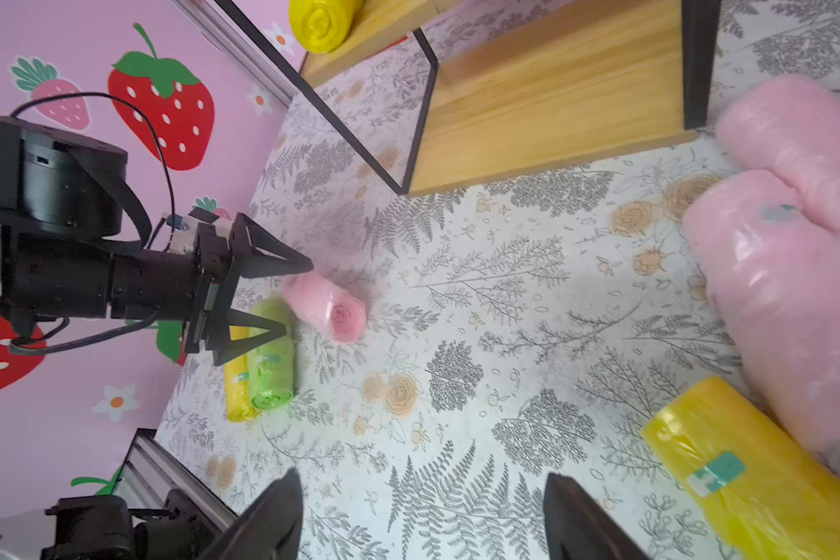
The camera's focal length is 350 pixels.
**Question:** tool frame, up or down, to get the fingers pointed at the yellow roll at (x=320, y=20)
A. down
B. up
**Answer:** B

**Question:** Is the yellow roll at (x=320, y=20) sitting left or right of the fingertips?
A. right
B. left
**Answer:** B

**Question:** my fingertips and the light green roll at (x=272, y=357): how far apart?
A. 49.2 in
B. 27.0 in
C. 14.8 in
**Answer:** C

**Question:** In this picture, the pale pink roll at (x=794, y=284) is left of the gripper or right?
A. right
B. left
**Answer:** A

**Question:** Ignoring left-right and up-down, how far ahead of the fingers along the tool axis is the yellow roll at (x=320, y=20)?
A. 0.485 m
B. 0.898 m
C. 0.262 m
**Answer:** C

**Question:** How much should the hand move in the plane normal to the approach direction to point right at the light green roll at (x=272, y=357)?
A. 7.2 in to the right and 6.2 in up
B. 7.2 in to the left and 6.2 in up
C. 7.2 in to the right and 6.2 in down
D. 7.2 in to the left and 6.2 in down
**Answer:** D

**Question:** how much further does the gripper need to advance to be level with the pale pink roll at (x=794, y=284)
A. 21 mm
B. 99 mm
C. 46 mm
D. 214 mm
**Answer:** B

